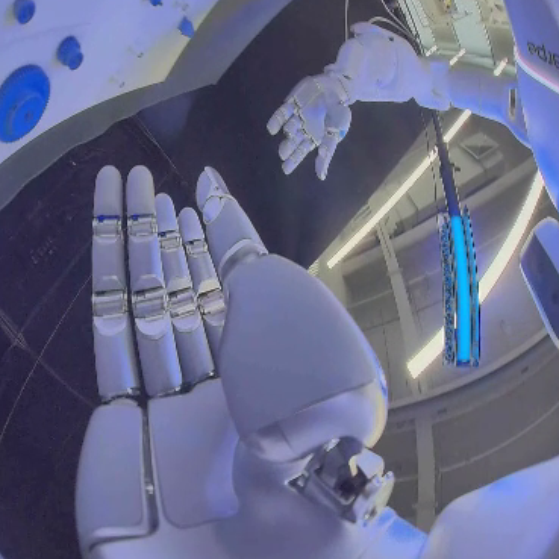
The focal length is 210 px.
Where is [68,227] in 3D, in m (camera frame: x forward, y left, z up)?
(0.407, 0.650, 0.111)

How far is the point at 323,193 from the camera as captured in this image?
4.020 ft

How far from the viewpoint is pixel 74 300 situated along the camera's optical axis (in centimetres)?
40.2

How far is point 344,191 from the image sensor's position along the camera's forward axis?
4.119ft

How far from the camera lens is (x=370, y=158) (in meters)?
1.20

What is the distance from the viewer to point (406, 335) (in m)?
2.13

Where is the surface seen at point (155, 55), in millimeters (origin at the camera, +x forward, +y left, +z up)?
(178, 167, 250)

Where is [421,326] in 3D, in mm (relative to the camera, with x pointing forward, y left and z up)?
(2459, -1963, -551)

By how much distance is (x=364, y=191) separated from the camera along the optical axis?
4.244 ft

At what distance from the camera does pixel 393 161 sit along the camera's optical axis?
1.25 meters

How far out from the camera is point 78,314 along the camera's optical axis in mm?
406

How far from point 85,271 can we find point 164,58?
0.55 metres

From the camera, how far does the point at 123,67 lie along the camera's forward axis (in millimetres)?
140
